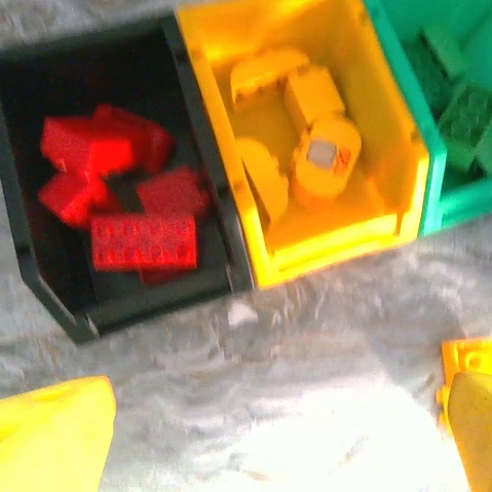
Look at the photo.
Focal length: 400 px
Q1. For the part of the yellow bin located at (345, 229) to be deleted by the crop, which half of the frame should be trimmed off, left or right?
A1. right

Q2. Suppose the yellow bin located at (345, 229) gets nudged to the left in the picture; would it end up more centred?
A2. yes

